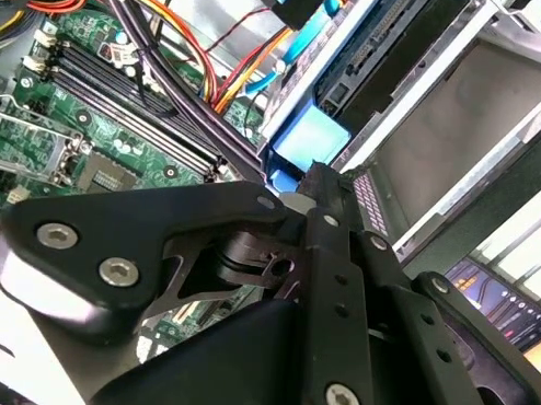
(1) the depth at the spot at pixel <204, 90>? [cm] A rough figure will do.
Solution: 26 cm
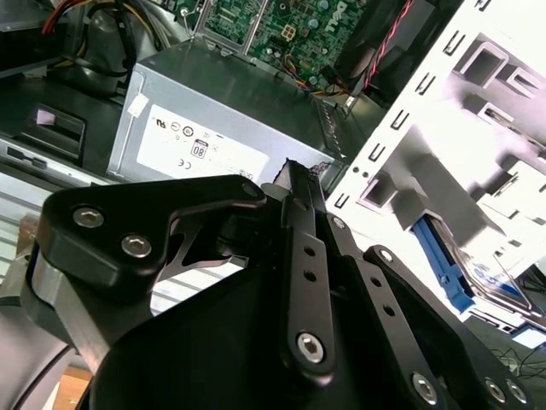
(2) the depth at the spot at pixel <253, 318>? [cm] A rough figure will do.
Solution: 7 cm
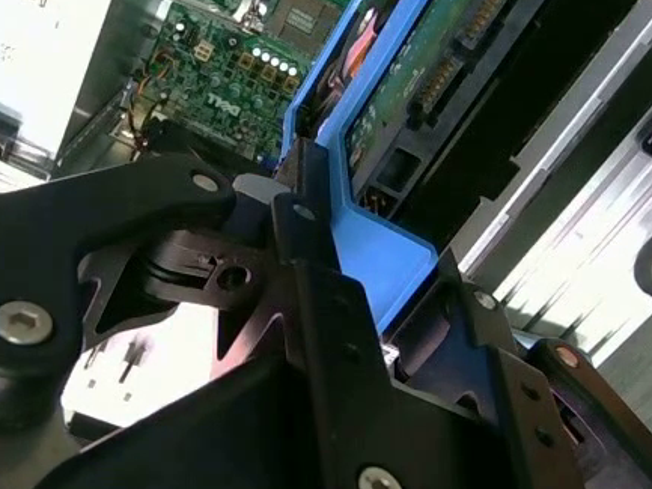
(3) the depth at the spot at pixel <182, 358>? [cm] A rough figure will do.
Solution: 61 cm
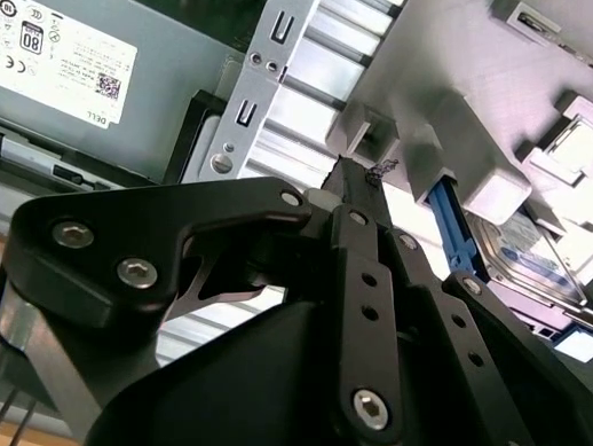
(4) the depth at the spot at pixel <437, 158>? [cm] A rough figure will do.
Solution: 34 cm
